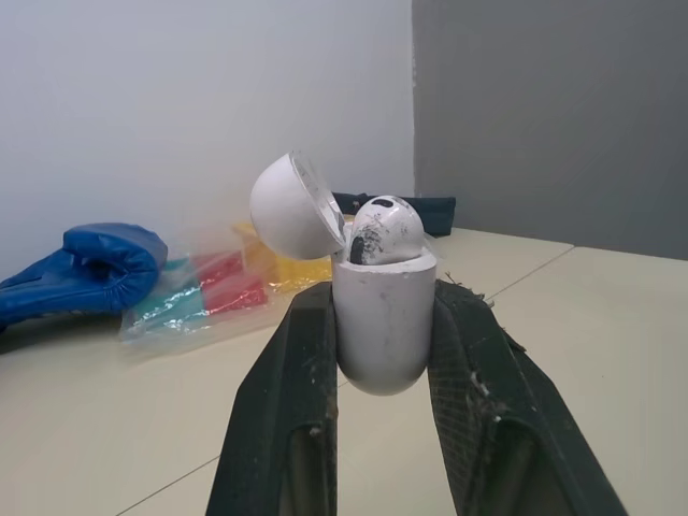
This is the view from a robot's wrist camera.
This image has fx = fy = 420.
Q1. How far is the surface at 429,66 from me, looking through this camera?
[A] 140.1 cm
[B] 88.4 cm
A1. B

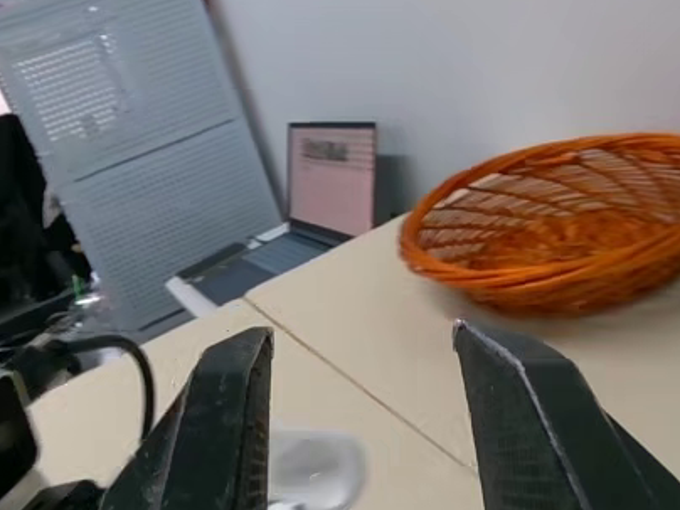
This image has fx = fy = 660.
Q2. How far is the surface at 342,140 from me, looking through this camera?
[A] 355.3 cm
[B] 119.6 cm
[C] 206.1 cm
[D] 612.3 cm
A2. B

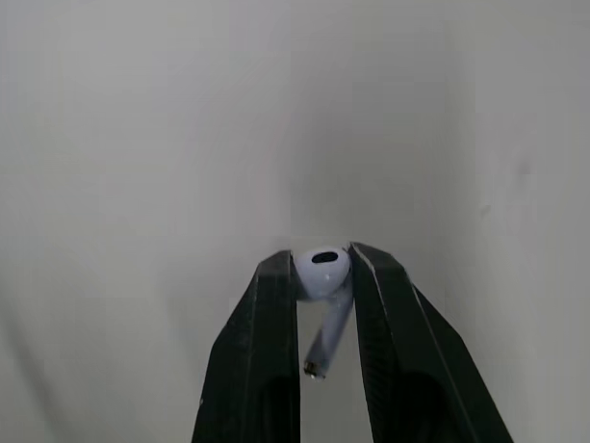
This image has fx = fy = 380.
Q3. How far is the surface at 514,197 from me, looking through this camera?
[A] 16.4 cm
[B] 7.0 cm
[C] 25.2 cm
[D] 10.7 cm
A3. D

